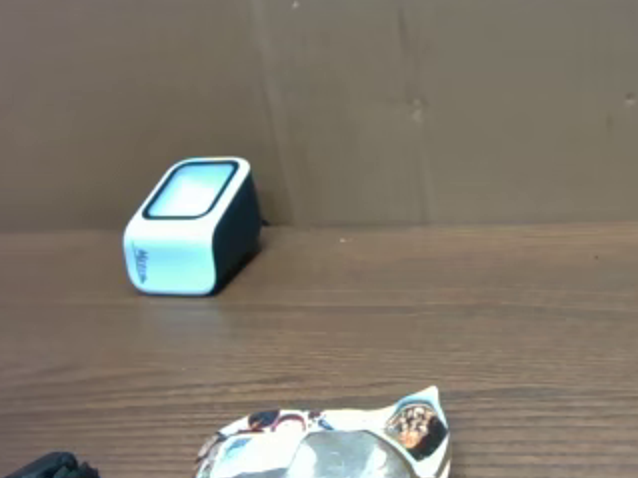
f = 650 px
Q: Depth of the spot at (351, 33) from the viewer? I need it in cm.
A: 59.9 cm, roughly.
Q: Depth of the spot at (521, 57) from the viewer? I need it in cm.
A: 54.7 cm, roughly.
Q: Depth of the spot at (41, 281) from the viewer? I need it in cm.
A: 69.2 cm, roughly.
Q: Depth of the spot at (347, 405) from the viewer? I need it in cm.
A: 41.0 cm, roughly.
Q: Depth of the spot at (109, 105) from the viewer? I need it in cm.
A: 73.9 cm, roughly.
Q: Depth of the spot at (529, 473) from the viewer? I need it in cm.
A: 32.3 cm, roughly.
